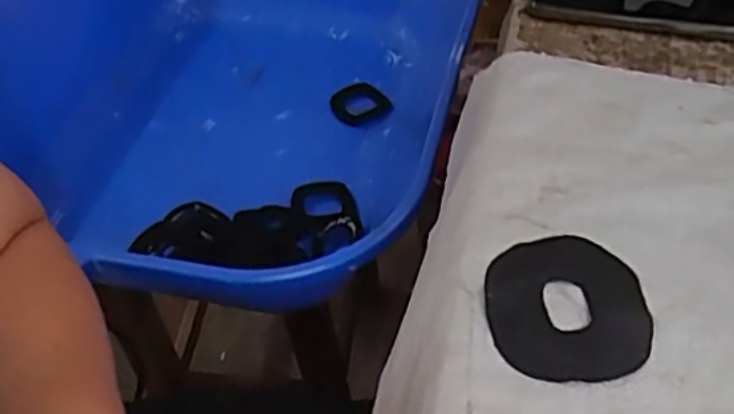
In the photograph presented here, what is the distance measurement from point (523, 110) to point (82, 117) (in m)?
0.601

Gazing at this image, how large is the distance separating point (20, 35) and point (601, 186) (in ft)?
2.362

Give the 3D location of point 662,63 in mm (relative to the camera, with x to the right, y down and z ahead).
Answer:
(202, -98, 511)

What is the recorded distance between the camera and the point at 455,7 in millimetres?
851

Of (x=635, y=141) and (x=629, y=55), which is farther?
(x=629, y=55)

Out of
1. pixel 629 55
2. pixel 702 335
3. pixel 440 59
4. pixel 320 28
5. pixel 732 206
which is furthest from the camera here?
pixel 320 28

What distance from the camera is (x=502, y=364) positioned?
35.0 centimetres

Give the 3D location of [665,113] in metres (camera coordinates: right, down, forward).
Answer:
(0.186, -0.058, 0.467)

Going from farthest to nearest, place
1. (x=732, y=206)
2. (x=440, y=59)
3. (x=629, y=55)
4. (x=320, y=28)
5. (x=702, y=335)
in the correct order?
(x=320, y=28) → (x=440, y=59) → (x=629, y=55) → (x=732, y=206) → (x=702, y=335)

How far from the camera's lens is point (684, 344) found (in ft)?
1.176

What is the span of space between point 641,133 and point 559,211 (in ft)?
0.297

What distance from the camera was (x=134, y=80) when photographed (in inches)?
36.33

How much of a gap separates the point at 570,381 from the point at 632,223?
11.1 centimetres

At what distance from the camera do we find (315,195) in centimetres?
75.7

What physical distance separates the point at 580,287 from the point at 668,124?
5.83 inches

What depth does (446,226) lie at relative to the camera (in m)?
0.422

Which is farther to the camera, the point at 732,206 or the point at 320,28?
the point at 320,28

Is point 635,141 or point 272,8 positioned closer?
point 635,141

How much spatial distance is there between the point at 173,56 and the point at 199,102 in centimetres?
10.4

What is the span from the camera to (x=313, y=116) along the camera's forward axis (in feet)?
2.806

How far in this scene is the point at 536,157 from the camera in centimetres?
43.9

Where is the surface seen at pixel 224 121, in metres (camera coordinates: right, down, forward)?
(-0.165, -0.099, 0.872)

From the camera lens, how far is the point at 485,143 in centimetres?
44.9
